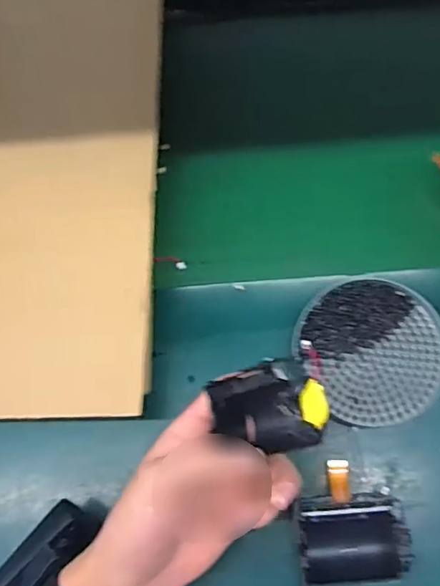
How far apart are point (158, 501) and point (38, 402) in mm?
251

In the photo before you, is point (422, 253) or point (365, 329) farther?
point (422, 253)

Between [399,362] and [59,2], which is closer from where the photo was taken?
[399,362]

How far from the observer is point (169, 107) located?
0.747 m

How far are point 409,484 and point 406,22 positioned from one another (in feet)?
2.112

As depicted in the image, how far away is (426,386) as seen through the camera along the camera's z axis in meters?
0.407

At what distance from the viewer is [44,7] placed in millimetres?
548

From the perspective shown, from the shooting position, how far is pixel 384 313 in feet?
1.395

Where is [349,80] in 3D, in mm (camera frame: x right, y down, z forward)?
(179, -292, 776)

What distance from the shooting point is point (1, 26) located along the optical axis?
0.537 m

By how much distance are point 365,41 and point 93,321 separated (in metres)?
0.545

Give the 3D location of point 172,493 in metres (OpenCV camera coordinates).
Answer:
(-0.027, 0.115, 0.310)

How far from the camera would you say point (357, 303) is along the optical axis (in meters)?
0.427

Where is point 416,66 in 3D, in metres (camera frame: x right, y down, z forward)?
(0.265, -0.303, 0.752)

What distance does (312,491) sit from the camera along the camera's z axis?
15.58 inches

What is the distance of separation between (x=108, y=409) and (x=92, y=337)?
0.237 ft

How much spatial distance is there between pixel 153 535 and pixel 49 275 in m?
0.290

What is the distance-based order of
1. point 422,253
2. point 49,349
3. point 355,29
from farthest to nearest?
1. point 355,29
2. point 49,349
3. point 422,253

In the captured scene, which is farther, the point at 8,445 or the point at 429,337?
the point at 8,445

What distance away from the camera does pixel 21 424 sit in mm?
500

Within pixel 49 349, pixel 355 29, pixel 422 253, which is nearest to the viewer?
pixel 422 253

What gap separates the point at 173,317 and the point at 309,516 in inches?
7.37

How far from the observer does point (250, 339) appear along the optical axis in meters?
0.448
